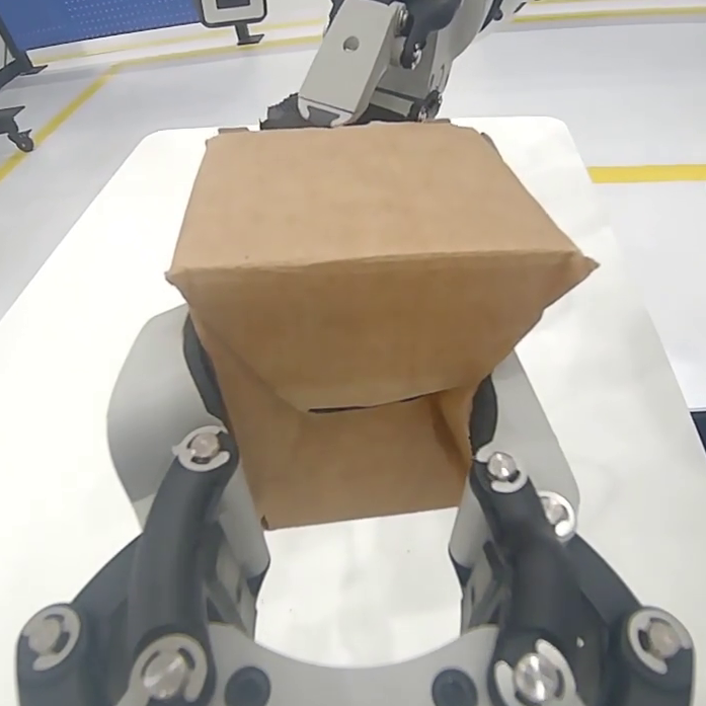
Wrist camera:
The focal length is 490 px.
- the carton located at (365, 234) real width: 7 centimetres
